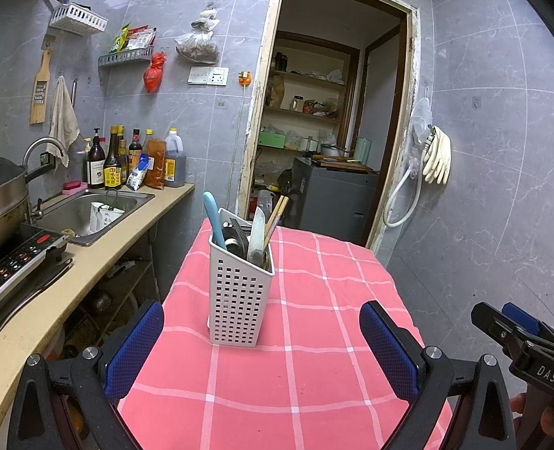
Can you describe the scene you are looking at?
I see a kitchen with grey tiled walls and a counter on the left with a sink, a cooker and several bottles. A utensil holder stands on the table in front of me. Behind it, an open doorway leads to an area with shelves.

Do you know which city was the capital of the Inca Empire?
Cusco was the capital of the Inca Empire.

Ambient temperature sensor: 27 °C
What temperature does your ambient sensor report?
27 °C

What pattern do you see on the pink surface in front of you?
It has a grid of pale lines that form large checks.

What's the range from the camera to the pink checked cloth seen at 303,371 (inches)? Digits only.
11.3

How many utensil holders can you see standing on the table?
There is one utensil holder on the table.

